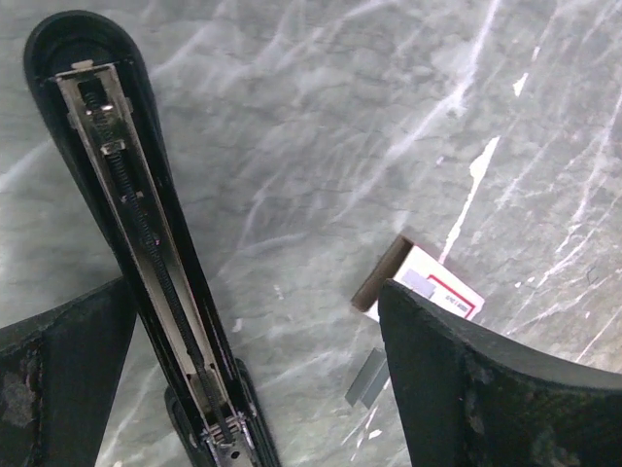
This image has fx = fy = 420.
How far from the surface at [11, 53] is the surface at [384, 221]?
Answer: 14.9 cm
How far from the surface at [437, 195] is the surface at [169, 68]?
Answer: 13.0 cm
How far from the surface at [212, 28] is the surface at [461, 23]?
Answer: 10.1 cm
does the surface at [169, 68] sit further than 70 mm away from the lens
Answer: yes
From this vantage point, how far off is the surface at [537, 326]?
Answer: 28.7 cm
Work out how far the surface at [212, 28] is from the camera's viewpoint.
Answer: 12.9 cm
